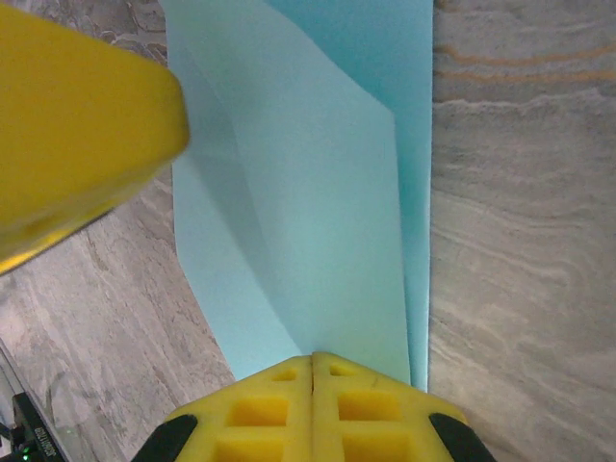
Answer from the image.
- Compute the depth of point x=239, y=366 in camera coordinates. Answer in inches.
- Maybe 4.7 inches.
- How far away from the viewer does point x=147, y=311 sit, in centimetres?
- Maybe 16.3 centimetres.
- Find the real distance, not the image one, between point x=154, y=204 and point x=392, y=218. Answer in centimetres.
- Approximately 10.6 centimetres.
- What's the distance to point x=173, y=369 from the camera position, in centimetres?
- It's about 15.2 centimetres away.
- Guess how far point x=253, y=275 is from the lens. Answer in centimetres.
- I'd say 11.0 centimetres.
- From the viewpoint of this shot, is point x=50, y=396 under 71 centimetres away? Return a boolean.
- true
